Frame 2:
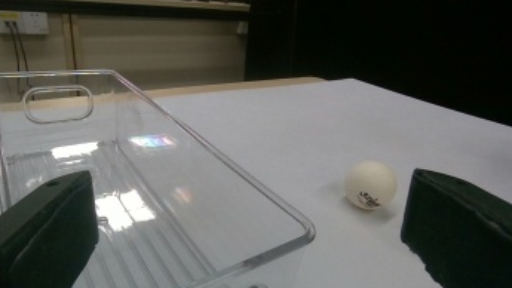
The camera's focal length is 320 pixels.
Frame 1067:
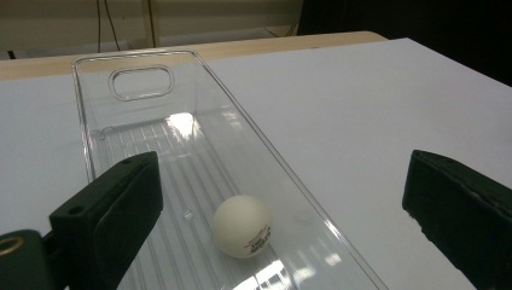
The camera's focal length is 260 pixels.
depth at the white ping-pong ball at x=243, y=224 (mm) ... 160
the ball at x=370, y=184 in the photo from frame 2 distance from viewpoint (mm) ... 247
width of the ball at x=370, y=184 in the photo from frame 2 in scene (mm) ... 39
